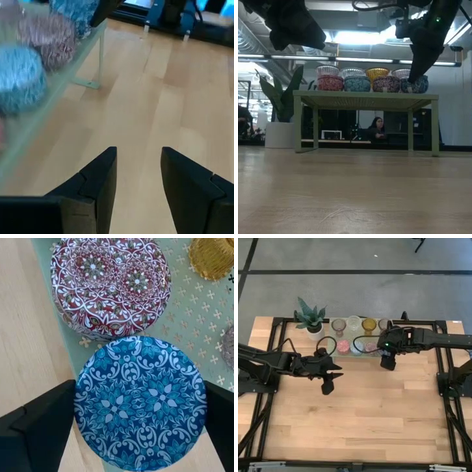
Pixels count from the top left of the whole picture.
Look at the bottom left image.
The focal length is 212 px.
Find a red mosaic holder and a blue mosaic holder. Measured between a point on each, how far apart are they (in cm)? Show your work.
Red mosaic holder: at (110, 284), depth ≈ 9.9 cm
Blue mosaic holder: at (140, 404), depth ≈ 9.3 cm
Difference in the image plane ≈ 5.6 cm
Depth difference = 9.9 - 9.3 = 0.6 cm
Distance = √(difference in the image plane² + depth difference²) = √(5.6² + 0.6²) = 5.6 cm
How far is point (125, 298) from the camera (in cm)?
9.9
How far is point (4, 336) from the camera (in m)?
0.242
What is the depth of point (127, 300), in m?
0.099
